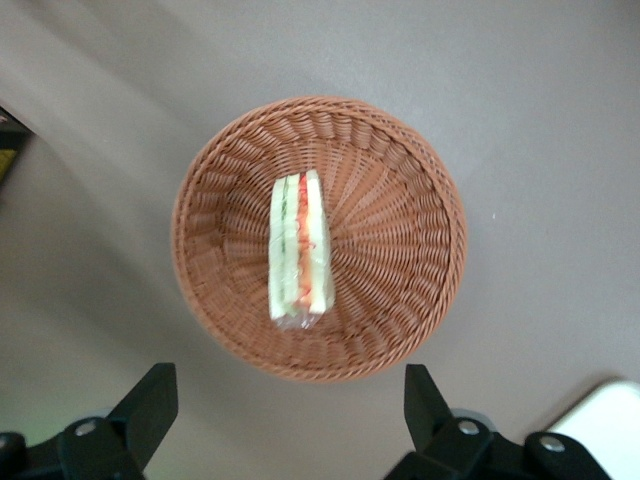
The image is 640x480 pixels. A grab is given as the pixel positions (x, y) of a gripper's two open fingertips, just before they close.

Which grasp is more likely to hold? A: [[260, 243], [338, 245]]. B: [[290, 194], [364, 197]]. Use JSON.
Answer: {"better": "A", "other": "slips"}

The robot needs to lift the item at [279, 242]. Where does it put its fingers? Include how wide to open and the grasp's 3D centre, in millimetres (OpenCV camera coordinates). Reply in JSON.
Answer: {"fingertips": [[259, 250], [338, 240]], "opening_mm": 73, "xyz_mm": [-22, 0, 354]}

